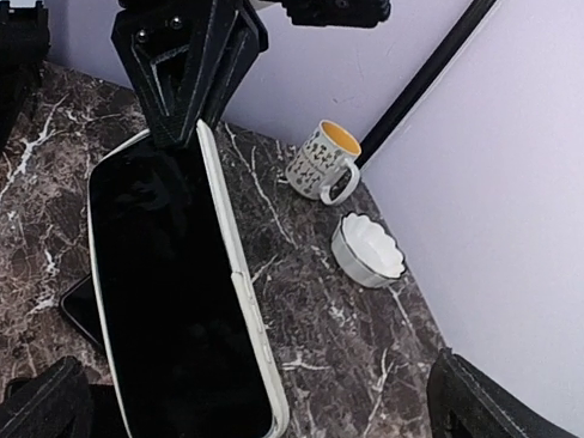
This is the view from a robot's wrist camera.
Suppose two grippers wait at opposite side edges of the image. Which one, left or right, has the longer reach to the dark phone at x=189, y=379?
Right.

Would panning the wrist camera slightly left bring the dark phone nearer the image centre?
Yes.

